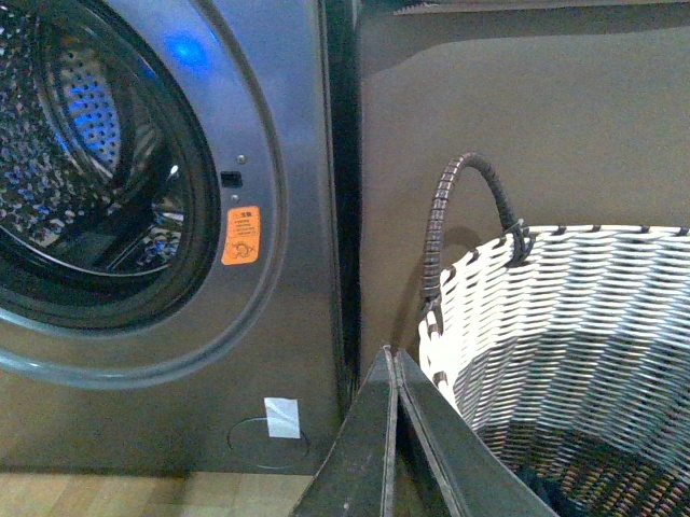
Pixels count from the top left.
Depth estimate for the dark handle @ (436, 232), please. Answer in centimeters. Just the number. 26.4
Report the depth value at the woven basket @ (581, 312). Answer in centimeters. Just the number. 42.0
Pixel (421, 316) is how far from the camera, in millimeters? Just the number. 263
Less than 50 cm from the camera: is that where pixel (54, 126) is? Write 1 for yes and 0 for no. 0
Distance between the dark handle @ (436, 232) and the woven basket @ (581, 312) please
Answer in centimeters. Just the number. 24.5
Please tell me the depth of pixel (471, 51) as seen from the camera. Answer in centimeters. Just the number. 33.8
